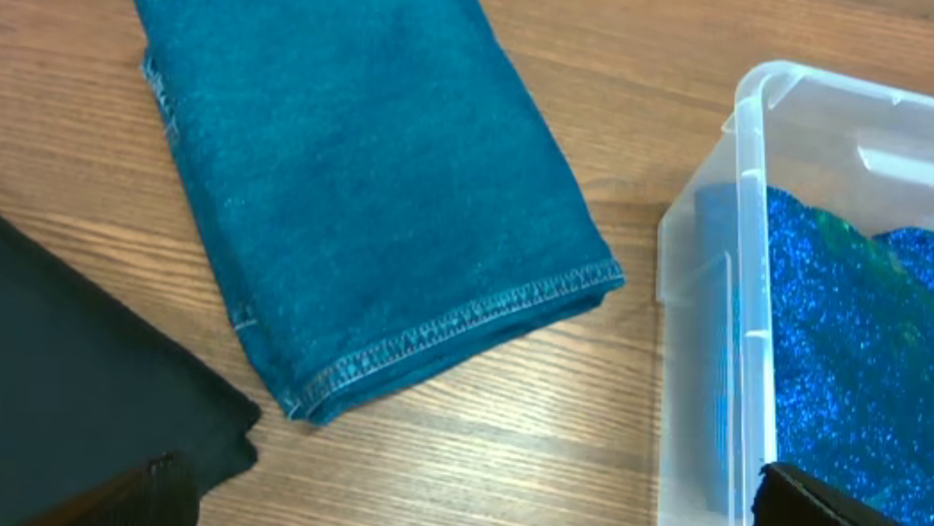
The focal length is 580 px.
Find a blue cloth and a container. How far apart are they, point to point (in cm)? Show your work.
Blue cloth: pixel (398, 232), depth ≈ 30.8 cm
Container: pixel (893, 157), depth ≈ 33.7 cm
Gap in the image plane ≈ 29.0 cm
Depth gap = 33.7 - 30.8 = 2.9 cm
Total distance = √(gap in the image plane² + depth gap²) = √(29.0² + 2.9²) = 29.1 cm
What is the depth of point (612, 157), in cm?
42.7
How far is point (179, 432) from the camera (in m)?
0.276
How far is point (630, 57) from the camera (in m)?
0.465
